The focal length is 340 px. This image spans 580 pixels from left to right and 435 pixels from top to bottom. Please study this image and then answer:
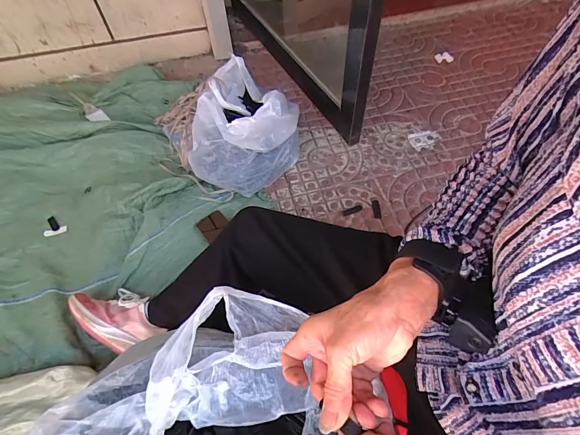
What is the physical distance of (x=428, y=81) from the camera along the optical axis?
133.5cm

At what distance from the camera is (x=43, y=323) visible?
0.765 m

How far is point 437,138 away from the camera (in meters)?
1.125

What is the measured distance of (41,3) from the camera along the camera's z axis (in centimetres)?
104.6

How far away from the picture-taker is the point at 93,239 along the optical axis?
2.946ft

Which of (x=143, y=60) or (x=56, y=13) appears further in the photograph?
(x=143, y=60)

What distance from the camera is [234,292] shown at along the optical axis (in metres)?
0.420

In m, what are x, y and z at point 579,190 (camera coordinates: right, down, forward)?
(0.151, -0.014, 0.177)

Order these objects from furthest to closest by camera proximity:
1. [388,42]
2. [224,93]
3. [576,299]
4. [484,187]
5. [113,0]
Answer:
[388,42] > [113,0] > [224,93] > [484,187] > [576,299]

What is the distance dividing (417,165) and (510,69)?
0.725 meters

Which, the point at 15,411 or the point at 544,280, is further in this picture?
the point at 15,411

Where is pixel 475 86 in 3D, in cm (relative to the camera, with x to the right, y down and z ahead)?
(72.2, -50.9, 131.6)

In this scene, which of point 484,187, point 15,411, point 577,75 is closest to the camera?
point 577,75

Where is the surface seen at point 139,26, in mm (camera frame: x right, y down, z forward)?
(-531, -673, 1191)

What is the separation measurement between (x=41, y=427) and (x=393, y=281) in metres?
0.371

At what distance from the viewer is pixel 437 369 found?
0.320 meters

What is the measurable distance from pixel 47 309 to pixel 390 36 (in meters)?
1.639

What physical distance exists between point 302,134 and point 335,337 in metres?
0.949

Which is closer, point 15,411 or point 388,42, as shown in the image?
point 15,411

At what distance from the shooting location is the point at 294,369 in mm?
290

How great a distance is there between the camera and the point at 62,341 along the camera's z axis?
0.732 metres

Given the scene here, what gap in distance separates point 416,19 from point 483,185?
5.466 ft

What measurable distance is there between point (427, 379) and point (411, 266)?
0.125 metres
